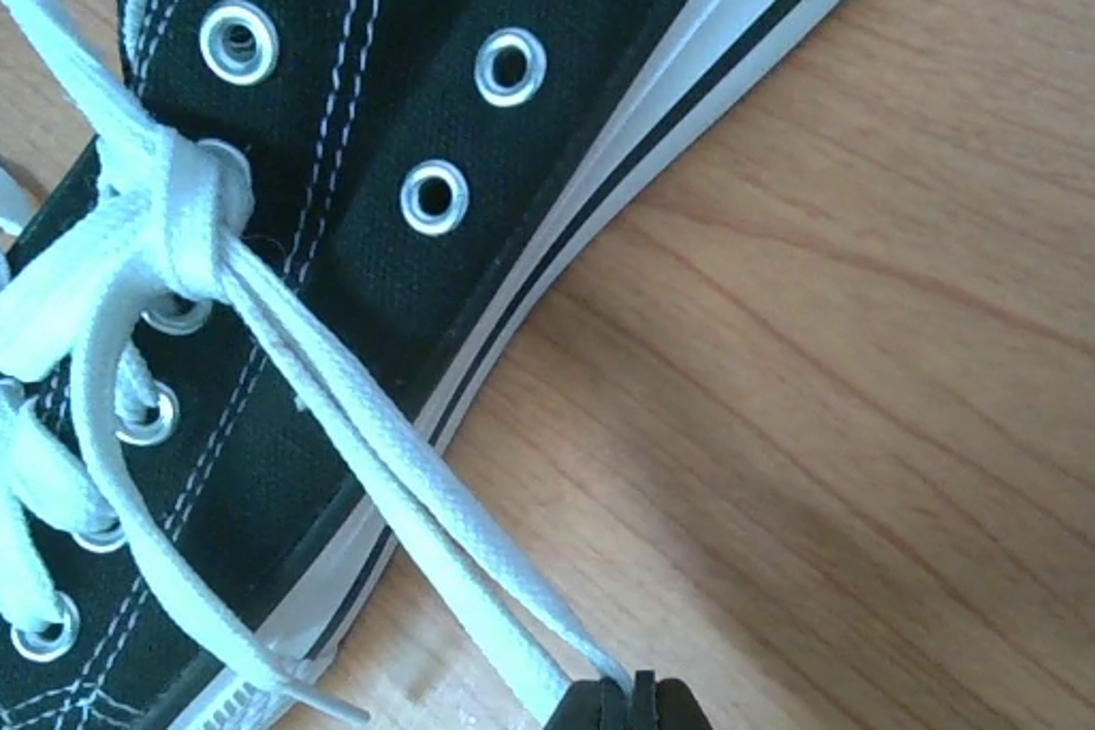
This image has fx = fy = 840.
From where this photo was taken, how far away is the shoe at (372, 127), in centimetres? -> 9.9 cm
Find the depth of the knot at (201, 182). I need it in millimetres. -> 96 mm
